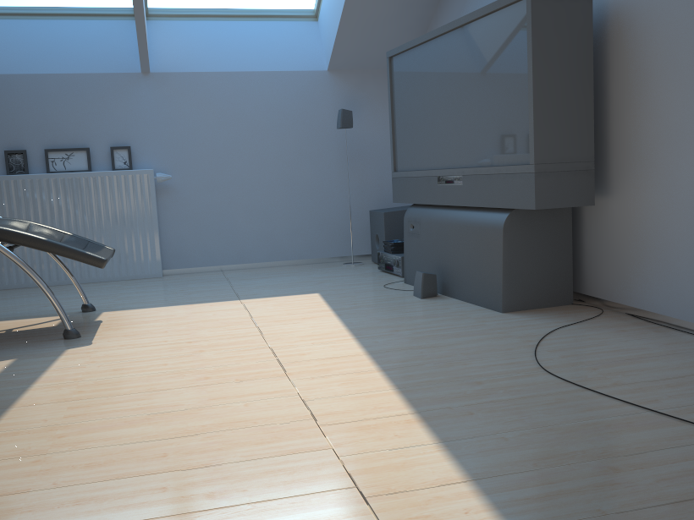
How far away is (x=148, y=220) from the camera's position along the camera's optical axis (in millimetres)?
5556

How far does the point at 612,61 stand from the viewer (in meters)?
3.32

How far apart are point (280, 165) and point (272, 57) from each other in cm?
83

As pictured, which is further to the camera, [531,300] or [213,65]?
[213,65]

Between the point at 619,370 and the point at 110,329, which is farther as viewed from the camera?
the point at 110,329

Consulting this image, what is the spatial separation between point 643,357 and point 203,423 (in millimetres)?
1520

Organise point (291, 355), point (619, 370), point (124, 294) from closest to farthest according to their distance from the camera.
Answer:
point (619, 370) → point (291, 355) → point (124, 294)

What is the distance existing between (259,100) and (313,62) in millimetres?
526

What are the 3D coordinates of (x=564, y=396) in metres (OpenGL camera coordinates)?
(0.65, -0.41, -2.21)

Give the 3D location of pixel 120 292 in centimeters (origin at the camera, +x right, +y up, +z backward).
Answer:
(-146, -21, -491)

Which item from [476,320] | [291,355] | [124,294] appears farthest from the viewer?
[124,294]

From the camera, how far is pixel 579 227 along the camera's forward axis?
12.1 ft

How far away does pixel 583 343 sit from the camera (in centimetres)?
284

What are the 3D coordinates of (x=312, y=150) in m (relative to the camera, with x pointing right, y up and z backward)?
(-0.27, 0.85, -5.91)

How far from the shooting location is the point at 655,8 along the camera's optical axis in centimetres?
300

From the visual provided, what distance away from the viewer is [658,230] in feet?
10.1

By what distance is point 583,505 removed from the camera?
1489 mm

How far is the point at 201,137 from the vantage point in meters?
5.71

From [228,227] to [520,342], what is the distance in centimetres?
336

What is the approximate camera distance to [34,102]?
542cm

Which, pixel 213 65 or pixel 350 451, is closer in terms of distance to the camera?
pixel 350 451

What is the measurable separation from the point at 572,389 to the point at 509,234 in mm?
1339

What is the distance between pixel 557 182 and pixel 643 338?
0.80m
